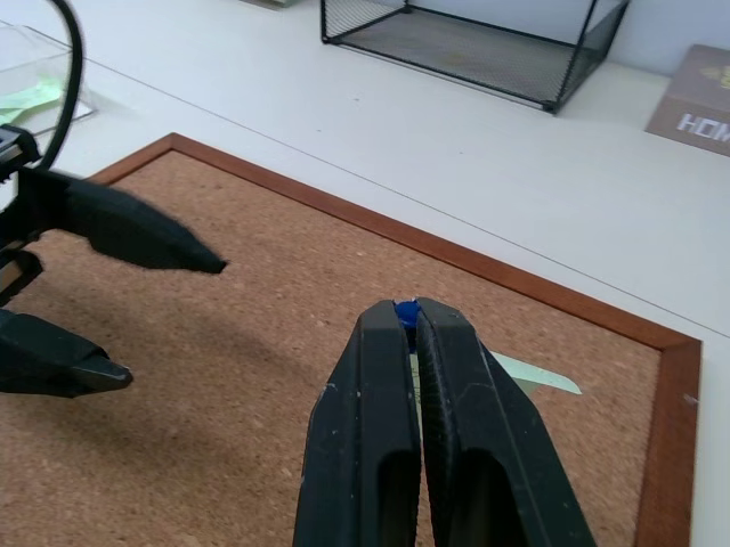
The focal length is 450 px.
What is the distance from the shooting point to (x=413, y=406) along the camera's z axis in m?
0.063

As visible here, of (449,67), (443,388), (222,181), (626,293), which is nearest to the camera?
(443,388)

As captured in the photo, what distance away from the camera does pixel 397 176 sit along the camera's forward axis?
0.352 metres

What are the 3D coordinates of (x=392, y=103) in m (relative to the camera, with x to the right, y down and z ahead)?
(0.033, -0.170, 0.442)

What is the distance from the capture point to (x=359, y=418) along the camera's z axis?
6.2 centimetres

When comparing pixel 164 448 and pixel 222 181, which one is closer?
pixel 164 448

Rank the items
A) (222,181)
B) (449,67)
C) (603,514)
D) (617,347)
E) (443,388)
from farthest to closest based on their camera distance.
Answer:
(449,67)
(222,181)
(617,347)
(603,514)
(443,388)

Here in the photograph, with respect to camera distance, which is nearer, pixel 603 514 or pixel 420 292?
pixel 603 514

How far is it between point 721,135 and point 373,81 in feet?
1.077

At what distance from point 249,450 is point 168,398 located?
0.154 feet

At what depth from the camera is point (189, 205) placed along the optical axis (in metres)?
0.301

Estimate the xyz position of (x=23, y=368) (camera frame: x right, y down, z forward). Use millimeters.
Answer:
(-113, 32, 148)

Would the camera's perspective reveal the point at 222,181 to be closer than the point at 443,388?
No

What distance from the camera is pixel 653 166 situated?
1.239 feet

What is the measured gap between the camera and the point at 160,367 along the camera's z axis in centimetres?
21.4

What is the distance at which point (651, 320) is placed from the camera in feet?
0.795

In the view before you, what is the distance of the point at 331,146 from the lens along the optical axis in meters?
0.381

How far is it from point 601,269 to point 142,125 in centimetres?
38.7

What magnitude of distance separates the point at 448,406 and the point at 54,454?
19.2cm

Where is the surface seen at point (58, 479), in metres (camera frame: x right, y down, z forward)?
(-0.120, 0.082, 0.176)

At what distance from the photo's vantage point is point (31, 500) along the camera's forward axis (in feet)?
0.560

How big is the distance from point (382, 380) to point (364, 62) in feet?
1.677

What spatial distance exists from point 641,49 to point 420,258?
0.468m
